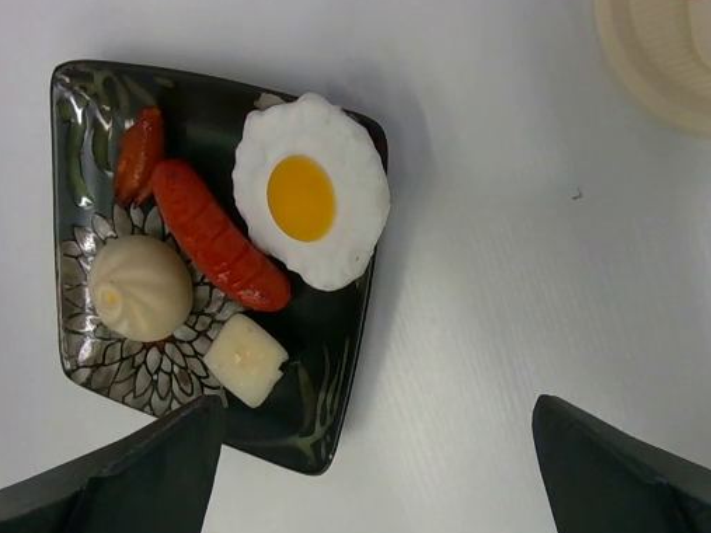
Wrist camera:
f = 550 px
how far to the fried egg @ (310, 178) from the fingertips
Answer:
The fried egg @ (310, 178) is 5.4 in away.
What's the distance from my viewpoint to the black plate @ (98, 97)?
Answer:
Looks like 11.0 in.
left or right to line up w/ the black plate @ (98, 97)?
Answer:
Left, no doubt.
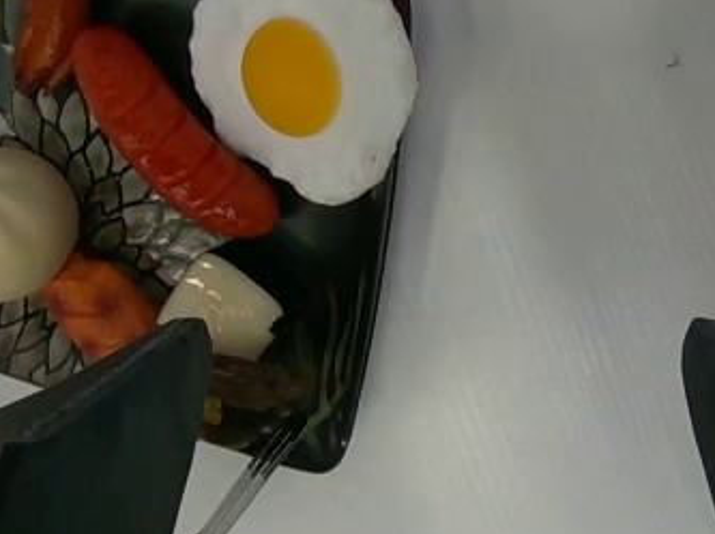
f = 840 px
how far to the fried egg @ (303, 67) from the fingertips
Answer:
The fried egg @ (303, 67) is 5.9 in away.
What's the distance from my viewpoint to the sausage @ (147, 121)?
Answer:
Looks like 11.4 in.
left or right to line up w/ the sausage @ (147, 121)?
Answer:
Left, no doubt.
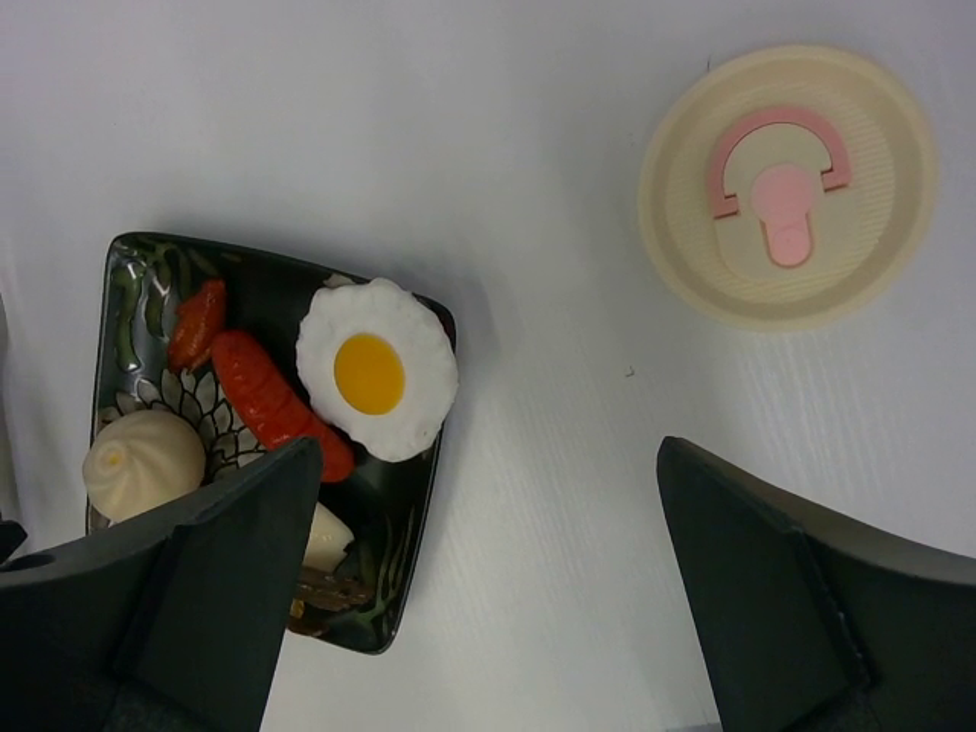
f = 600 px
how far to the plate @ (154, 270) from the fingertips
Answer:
The plate @ (154, 270) is 9.5 in away.
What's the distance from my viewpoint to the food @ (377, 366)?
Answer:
Looks like 11.0 in.
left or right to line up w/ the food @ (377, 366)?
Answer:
Left, no doubt.
